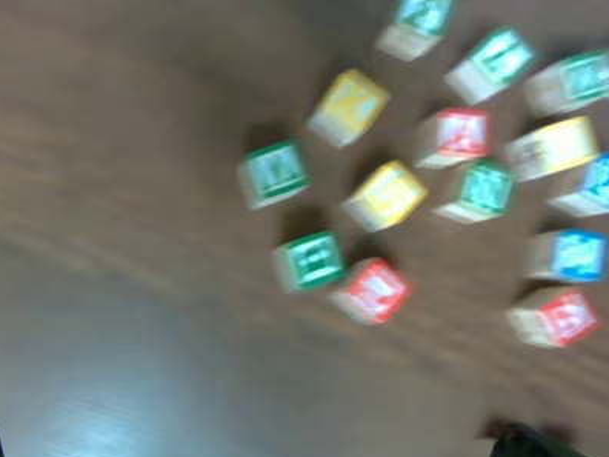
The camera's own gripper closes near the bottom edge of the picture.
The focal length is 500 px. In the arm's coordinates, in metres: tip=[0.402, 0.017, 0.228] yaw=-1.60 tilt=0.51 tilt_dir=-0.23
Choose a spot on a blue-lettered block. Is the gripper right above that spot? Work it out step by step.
Blue-lettered block: pixel (600, 193)
Going straight down, the gripper lands at: (202, 343)
Gap right in the picture ≈ 0.258 m
Gap up in the picture ≈ 0.101 m
Picture right, in the arm's axes = (cos(yaw), sin(yaw)) = (cos(-1.60), sin(-1.60)) = (-0.029, -1.000)
Picture up, in the arm's axes = (-sin(yaw), cos(yaw)) = (1.000, -0.029)
Move = gap right * picture right + gap up * picture up = 0.258 * (-0.029, -1.000) + 0.101 * (1.000, -0.029) = (0.094, -0.261) m
New position = tip + move = (0.402, 0.017) + (0.094, -0.261) = (0.496, -0.244) m
Length of the move = sqrt(0.094^2 + (-0.261)^2) = 0.277 m
Lined up (within 0.02 m)? 0.277 >= 0.02, so no
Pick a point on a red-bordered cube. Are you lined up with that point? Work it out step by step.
Red-bordered cube: pixel (374, 291)
Going straight down, the gripper lands at: (202, 343)
Gap right in the picture ≈ 0.105 m
Gap up in the picture ≈ 0.034 m
Picture right, in the arm's axes = (cos(yaw), sin(yaw)) = (cos(-1.60), sin(-1.60)) = (-0.029, -1.000)
Picture up, in the arm's axes = (-sin(yaw), cos(yaw)) = (1.000, -0.029)
Move = gap right * picture right + gap up * picture up = 0.105 * (-0.029, -1.000) + 0.034 * (1.000, -0.029) = (0.031, -0.106) m
New position = tip + move = (0.402, 0.017) + (0.031, -0.106) = (0.433, -0.089) m
Length of the move = sqrt(0.031^2 + (-0.106)^2) = 0.110 m
Lined up (within 0.02 m)? 0.110 >= 0.02, so no
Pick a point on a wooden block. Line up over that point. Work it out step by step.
Wooden block: pixel (354, 100)
Going straight down, the gripper lands at: (202, 343)
Gap right in the picture ≈ 0.093 m
Gap up in the picture ≈ 0.154 m
Picture right, in the arm's axes = (cos(yaw), sin(yaw)) = (cos(-1.60), sin(-1.60)) = (-0.029, -1.000)
Picture up, in the arm's axes = (-sin(yaw), cos(yaw)) = (1.000, -0.029)
Move = gap right * picture right + gap up * picture up = 0.093 * (-0.029, -1.000) + 0.154 * (1.000, -0.029) = (0.151, -0.097) m
New position = tip + move = (0.402, 0.017) + (0.151, -0.097) = (0.553, -0.080) m
Length of the move = sqrt(0.151^2 + (-0.097)^2) = 0.179 m
Lined up already (within 0.02 m)? 0.179 >= 0.02, so no
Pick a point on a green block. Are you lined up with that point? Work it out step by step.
Green block: pixel (276, 177)
Going straight down, the gripper lands at: (202, 343)
Gap right in the picture ≈ 0.043 m
Gap up in the picture ≈ 0.103 m
Picture right, in the arm's axes = (cos(yaw), sin(yaw)) = (cos(-1.60), sin(-1.60)) = (-0.029, -1.000)
Picture up, in the arm's axes = (-sin(yaw), cos(yaw)) = (1.000, -0.029)
Move = gap right * picture right + gap up * picture up = 0.043 * (-0.029, -1.000) + 0.103 * (1.000, -0.029) = (0.102, -0.046) m
New position = tip + move = (0.402, 0.017) + (0.102, -0.046) = (0.504, -0.029) m
Length of the move = sqrt(0.102^2 + (-0.046)^2) = 0.112 m
Lined up (within 0.02 m)? 0.112 >= 0.02, so no
